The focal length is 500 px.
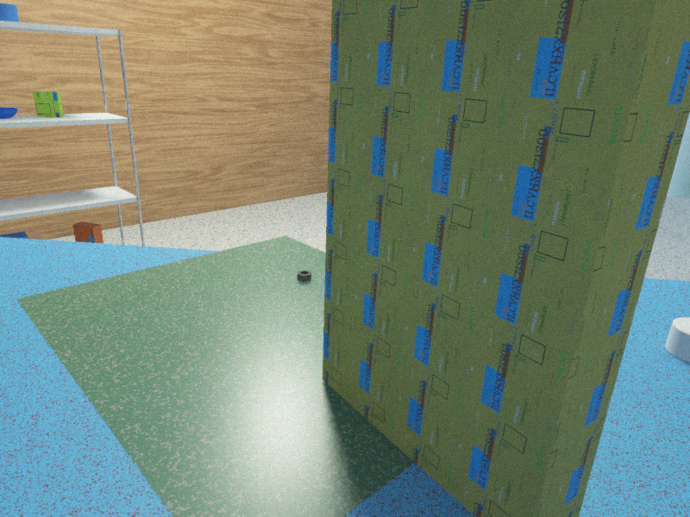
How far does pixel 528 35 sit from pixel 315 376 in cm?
30.1

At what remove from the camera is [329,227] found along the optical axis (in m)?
0.361

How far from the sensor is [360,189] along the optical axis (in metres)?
0.324

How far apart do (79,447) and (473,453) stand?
9.99 inches

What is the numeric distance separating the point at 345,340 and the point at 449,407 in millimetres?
104

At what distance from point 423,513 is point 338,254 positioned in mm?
174

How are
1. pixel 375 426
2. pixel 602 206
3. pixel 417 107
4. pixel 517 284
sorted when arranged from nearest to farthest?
pixel 602 206, pixel 517 284, pixel 417 107, pixel 375 426

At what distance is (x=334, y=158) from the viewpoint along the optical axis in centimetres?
34.1

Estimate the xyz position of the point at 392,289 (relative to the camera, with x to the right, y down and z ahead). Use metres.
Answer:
(0.030, 0.019, 0.315)

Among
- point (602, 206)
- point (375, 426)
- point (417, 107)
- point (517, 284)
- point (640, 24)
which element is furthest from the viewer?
point (375, 426)

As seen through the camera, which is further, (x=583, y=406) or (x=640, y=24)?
(x=583, y=406)

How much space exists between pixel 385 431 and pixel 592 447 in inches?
5.29

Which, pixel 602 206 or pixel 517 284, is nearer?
pixel 602 206

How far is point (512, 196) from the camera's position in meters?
0.230

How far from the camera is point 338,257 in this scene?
1.178 feet

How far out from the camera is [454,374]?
28.3cm

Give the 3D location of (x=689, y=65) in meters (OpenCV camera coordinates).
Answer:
(0.137, -0.077, 0.198)

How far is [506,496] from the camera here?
0.267 m

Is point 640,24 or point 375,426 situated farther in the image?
point 375,426

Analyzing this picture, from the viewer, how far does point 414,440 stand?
1.065 feet

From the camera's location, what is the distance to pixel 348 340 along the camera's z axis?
0.368m

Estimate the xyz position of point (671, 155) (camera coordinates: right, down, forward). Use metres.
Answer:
(0.140, -0.044, 0.214)

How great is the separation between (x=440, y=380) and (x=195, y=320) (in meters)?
0.291
